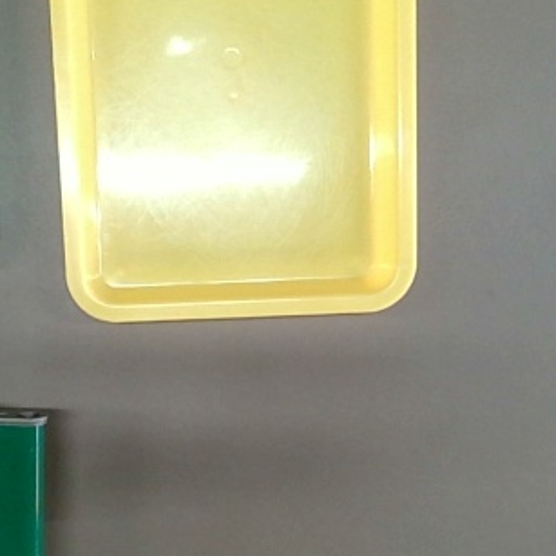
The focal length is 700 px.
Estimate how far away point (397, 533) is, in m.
0.579
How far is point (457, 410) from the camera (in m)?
0.567
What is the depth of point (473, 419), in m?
0.568
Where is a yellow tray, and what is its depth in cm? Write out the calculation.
Pixel: (236, 22)
Edges: (58, 105), (413, 105)
Size in the image = 413 - 58 = 355 px
Physical size ~ 26.2 cm
Depth = focal length * physical size / size in the image = 700 * 26.2 / 355 = 51.7 cm
